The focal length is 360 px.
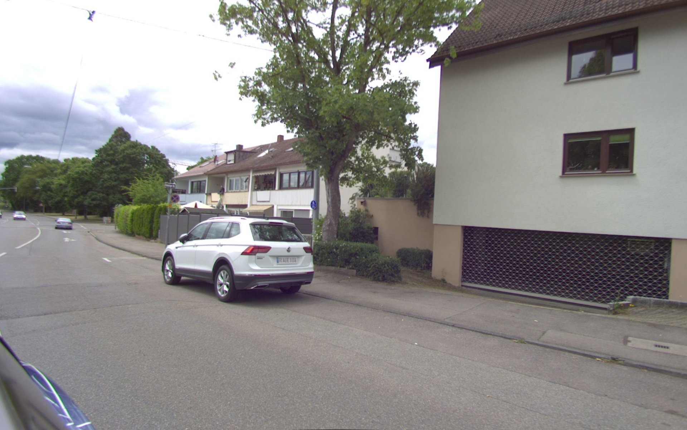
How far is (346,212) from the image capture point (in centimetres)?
2499

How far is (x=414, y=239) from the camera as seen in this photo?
14970 mm

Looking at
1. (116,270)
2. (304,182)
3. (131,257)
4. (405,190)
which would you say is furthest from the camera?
(304,182)

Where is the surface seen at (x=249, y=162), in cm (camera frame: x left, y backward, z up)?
(744, -3013, 421)

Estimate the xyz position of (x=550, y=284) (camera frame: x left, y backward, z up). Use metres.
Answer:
(-7.77, -13.08, -2.51)

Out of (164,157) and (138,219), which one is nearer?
(138,219)

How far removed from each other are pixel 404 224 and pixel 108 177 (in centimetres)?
7503

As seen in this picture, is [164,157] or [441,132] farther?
[164,157]

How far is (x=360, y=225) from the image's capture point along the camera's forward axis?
1534 centimetres

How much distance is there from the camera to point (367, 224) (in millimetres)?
15405

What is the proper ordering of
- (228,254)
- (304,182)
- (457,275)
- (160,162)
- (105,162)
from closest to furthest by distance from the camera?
(228,254)
(457,275)
(304,182)
(105,162)
(160,162)

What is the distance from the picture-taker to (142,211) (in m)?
27.5

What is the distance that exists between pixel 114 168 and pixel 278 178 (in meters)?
61.9

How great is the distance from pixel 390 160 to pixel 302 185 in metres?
10.7

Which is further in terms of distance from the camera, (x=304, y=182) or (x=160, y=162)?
(x=160, y=162)

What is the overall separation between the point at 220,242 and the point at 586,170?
400 inches

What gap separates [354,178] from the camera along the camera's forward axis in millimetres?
16048

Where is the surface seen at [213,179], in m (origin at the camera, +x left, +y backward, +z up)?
(12.69, -36.47, 3.37)

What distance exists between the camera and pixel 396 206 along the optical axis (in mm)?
15544

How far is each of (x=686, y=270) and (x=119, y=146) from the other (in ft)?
290

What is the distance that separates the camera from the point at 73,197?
72476 millimetres

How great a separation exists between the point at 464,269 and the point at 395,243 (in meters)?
3.57

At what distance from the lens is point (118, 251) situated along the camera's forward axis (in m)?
16.0
